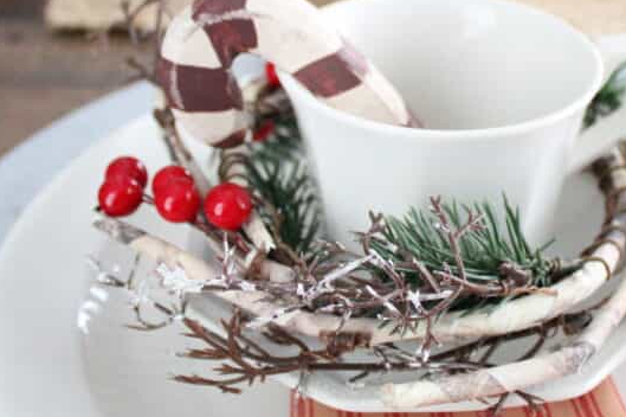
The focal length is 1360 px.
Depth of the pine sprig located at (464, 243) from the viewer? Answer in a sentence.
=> Relative to the camera, the pine sprig located at (464, 243) sits at a depth of 37.0 centimetres.
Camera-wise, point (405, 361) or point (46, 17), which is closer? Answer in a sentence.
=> In this photo, of point (405, 361) and point (46, 17), the one closer to the camera is point (405, 361).
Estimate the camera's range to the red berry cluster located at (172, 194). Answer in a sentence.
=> The distance between the camera and the red berry cluster located at (172, 194) comes out to 38.6 centimetres.
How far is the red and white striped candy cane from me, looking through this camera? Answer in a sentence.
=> Along the camera's viewing axis, the red and white striped candy cane is 36.6 centimetres out.
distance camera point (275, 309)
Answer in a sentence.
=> Point (275, 309) lies at roughly 34.8 centimetres from the camera.
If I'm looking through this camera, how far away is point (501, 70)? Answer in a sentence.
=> The distance from the camera to point (501, 70) is 42.9 centimetres.
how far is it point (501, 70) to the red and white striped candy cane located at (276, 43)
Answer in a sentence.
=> From point (501, 70) to the red and white striped candy cane located at (276, 43) it is 9.2 centimetres.
